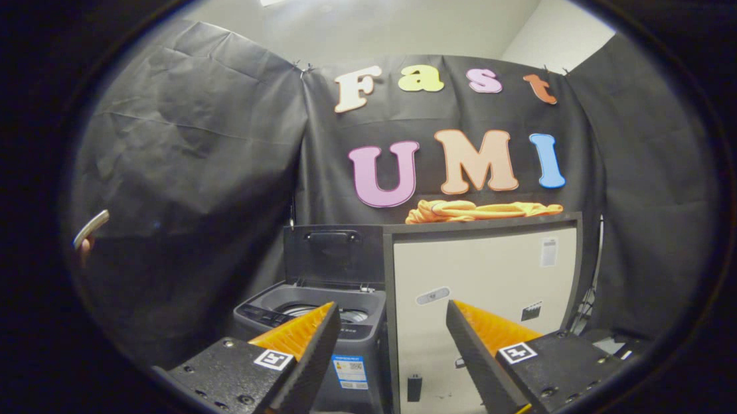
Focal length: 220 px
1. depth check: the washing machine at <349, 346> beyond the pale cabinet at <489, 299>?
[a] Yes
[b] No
a
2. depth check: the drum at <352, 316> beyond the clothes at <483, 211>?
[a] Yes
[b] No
a
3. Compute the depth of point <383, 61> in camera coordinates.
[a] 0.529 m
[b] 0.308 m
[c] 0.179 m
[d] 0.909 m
d
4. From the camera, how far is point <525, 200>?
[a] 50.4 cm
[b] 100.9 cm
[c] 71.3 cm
c
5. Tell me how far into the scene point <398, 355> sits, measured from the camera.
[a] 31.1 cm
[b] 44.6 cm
a
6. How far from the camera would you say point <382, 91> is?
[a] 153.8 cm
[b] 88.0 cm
b
